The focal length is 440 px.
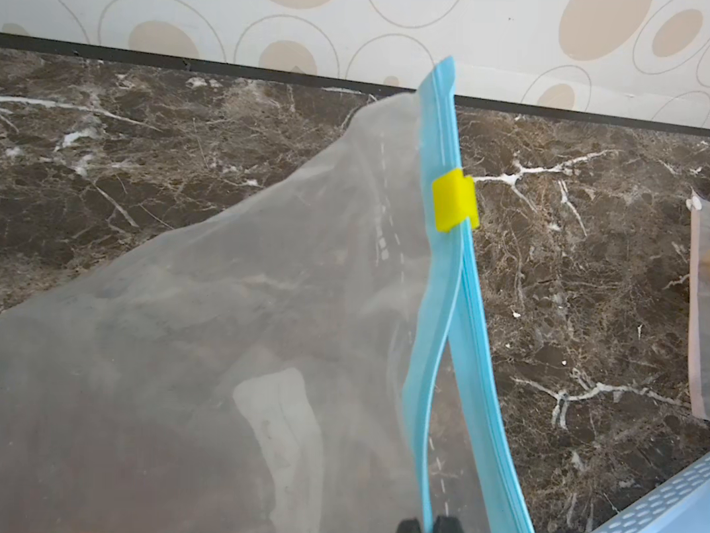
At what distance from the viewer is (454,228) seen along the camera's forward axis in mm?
123

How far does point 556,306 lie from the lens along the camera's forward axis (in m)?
0.390

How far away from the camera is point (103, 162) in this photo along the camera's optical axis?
377mm

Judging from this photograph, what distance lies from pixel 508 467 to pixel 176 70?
1.427ft

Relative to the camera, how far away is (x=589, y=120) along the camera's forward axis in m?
0.538

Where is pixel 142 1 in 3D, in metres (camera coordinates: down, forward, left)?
(-0.213, 0.432, 0.177)

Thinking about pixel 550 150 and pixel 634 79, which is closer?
pixel 550 150

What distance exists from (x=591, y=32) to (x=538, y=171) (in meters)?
0.171

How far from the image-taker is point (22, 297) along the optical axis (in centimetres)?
31.9

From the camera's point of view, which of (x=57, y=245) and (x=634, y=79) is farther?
(x=634, y=79)

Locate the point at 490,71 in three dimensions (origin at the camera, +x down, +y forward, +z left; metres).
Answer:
(-0.215, 0.519, -0.164)

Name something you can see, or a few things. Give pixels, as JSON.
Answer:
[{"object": "zipper bag", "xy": [210, 342]}]

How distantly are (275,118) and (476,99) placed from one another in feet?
0.804

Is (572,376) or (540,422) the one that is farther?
(572,376)

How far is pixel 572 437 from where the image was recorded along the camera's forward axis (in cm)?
33.2

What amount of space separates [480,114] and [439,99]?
398 millimetres

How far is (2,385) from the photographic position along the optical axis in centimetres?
29.2

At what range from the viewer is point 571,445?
32.9 cm
